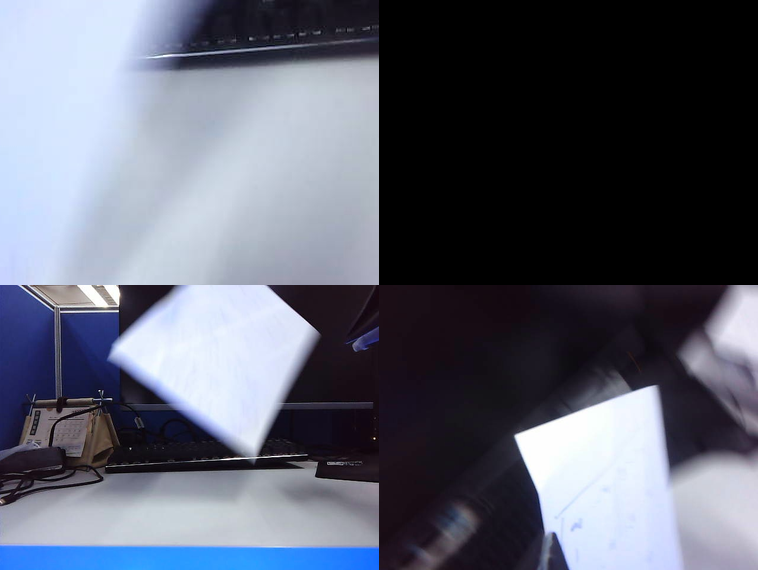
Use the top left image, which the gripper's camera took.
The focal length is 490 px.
How far back from the lens is the surface at column 288, row 228?

approx. 319 millimeters

In terms of distance from the camera, does the surface at column 171, row 72 exceed the surface at column 295, row 18? Return a boolean.

true

Of the surface at column 199, row 275 and the surface at column 91, row 175, which sits deeper in the scene?

the surface at column 91, row 175

Guess how far the surface at column 207, row 133 is from the lens.

approx. 378 millimeters

how far is the surface at column 288, row 228 from the surface at column 199, row 275 in real life

approx. 65 millimeters

